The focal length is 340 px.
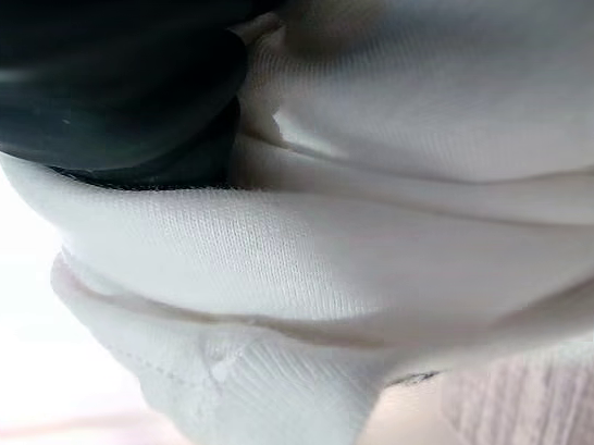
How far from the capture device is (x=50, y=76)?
0.04m

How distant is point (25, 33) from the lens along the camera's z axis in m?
0.04

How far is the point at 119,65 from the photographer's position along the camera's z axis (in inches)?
1.87

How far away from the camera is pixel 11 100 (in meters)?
0.05

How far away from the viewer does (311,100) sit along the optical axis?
0.223 ft

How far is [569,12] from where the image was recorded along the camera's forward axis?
0.07 meters

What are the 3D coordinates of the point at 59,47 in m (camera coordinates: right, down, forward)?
(-0.031, -0.023, 0.043)

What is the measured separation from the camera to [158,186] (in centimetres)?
6.3

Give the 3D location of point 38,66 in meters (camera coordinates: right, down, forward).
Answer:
(-0.035, -0.021, 0.044)

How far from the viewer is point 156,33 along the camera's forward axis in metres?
0.05

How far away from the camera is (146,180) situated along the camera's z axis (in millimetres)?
61

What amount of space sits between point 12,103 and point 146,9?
2.7 cm

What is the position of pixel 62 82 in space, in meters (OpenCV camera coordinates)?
(-0.033, -0.020, 0.046)
